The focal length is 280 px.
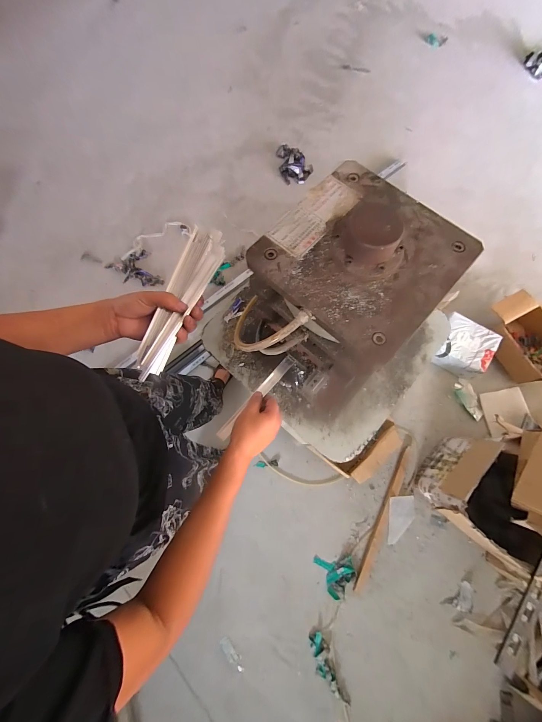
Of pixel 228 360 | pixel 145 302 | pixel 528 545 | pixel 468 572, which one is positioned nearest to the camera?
pixel 145 302

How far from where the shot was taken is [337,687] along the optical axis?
113.6 cm

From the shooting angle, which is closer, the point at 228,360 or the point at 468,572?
the point at 228,360

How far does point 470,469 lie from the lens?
42.91 inches

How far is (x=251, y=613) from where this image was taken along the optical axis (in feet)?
3.95

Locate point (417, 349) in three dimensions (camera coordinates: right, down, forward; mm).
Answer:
(319, -25, 608)

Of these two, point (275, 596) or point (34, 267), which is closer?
point (275, 596)

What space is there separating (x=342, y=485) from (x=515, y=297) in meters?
1.29

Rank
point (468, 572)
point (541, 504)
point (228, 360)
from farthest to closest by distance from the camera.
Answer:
point (468, 572), point (541, 504), point (228, 360)

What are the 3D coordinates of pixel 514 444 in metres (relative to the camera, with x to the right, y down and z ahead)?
(0.982, 0.339, 1.125)

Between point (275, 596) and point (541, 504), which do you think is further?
point (275, 596)

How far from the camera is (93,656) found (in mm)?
217

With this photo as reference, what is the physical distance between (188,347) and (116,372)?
892 mm

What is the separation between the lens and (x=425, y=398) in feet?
4.66

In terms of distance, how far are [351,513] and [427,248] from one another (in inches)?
50.98

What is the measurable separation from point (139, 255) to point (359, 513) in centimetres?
187.0

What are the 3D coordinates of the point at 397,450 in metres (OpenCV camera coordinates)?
(0.625, 0.444, 1.380)

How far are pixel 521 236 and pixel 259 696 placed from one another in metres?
2.70

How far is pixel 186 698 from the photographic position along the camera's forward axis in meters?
1.11

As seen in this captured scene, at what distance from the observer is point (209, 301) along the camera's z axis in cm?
156.8

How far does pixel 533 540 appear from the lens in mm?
1068

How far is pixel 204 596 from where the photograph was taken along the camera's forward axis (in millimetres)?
1180

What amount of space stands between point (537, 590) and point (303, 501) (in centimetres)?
83.8
